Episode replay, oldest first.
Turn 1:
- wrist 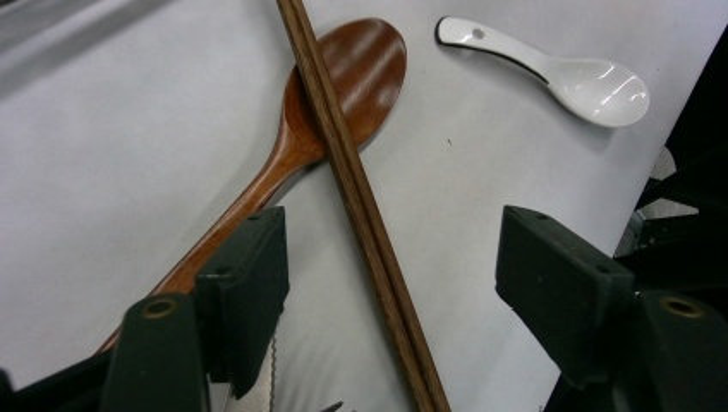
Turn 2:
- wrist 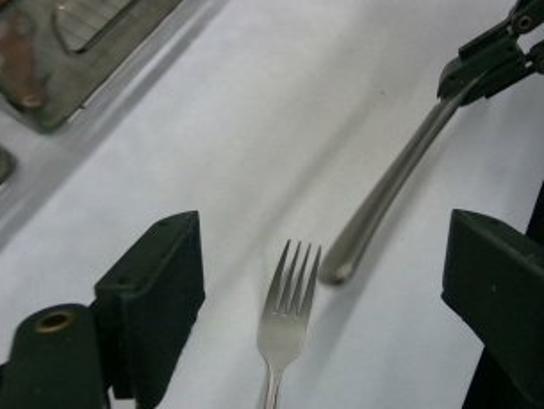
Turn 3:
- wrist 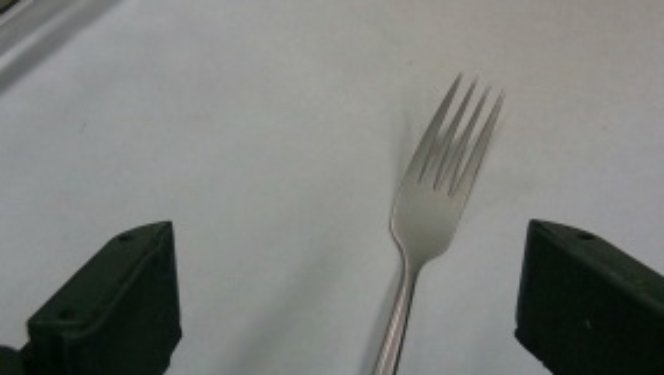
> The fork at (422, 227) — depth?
About 17.9 cm
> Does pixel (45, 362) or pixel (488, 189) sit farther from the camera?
Pixel (488, 189)
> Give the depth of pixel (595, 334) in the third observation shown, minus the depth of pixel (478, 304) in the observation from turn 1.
-9.3 cm
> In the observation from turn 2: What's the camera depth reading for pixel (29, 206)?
About 20.5 cm
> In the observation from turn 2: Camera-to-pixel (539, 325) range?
About 6.7 cm
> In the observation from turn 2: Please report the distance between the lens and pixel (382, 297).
About 20.9 cm
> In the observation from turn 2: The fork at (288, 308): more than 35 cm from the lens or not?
No
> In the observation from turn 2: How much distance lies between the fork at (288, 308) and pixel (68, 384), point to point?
About 15.5 cm
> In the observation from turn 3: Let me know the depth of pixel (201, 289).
About 15.8 cm
